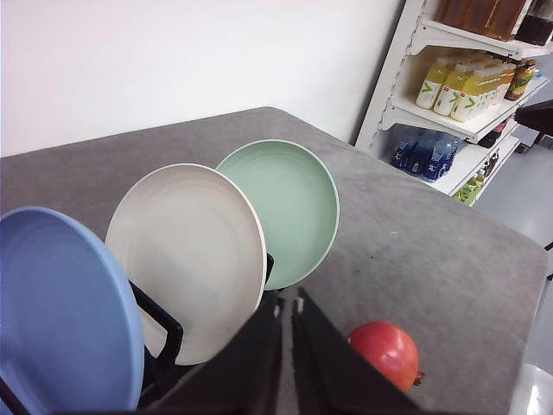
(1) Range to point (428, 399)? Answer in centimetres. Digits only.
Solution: 46.1
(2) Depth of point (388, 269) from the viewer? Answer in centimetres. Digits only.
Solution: 64.8
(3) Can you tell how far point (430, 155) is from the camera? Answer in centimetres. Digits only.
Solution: 186.0
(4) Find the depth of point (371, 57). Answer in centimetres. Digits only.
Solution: 159.7
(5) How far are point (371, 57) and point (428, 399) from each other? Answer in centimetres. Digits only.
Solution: 141.8
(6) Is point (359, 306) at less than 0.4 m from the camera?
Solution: No
